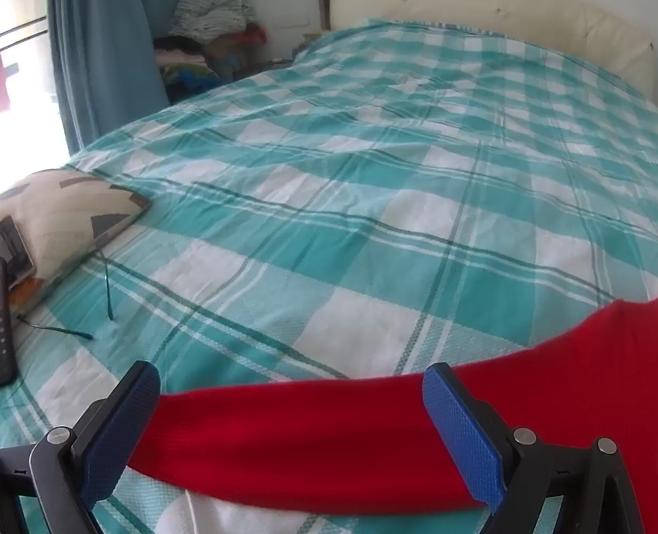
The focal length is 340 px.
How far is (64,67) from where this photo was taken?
3.253ft

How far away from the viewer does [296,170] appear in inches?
18.00

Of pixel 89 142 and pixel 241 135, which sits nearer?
pixel 241 135

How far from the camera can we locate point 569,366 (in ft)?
0.67

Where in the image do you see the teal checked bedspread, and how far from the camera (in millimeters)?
(348, 182), 420 millimeters

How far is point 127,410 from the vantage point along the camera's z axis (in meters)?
0.08

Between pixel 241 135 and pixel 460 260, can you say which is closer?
pixel 460 260

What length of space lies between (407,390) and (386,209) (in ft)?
0.70

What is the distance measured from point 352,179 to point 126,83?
1474mm

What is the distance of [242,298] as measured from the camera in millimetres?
285

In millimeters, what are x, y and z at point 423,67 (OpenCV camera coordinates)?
(360, -715, 1029)

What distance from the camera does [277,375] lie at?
0.23 m

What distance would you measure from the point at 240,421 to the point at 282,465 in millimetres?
44

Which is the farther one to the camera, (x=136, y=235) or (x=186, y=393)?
(x=136, y=235)

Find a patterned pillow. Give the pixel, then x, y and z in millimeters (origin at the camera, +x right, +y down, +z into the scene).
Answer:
[38, 231], at (-381, -50, 320)

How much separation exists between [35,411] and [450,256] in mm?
408

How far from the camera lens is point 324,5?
1365 mm

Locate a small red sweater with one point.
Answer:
(565, 399)

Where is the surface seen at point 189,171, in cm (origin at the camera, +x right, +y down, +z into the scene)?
(-21.9, -15.3, 48.6)

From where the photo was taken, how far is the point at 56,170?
460 mm
